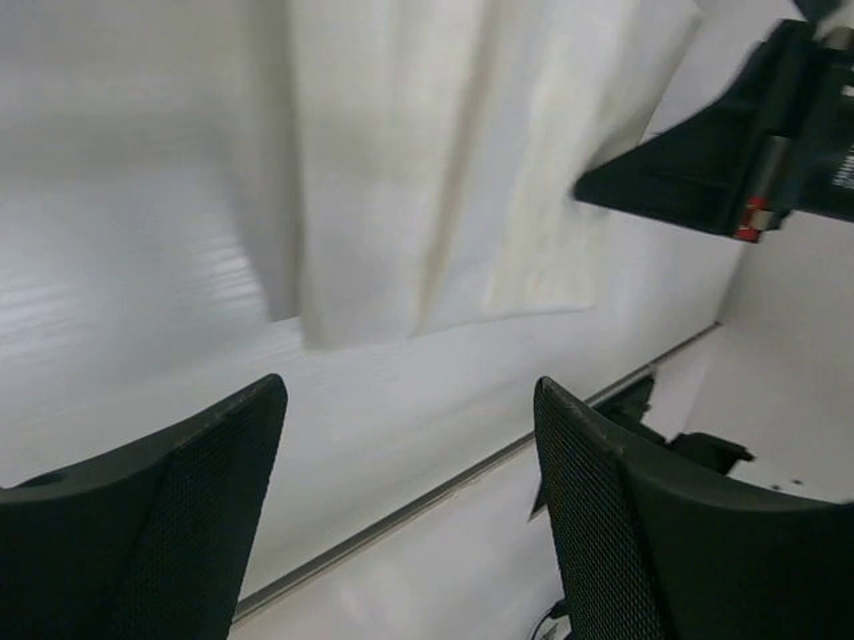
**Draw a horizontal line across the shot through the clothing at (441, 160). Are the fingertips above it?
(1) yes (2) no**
2

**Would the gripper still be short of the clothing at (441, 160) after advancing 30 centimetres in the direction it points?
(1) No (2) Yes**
1

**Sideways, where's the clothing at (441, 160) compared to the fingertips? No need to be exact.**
1 centimetre to the right

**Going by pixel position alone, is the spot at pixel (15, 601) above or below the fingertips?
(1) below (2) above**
1

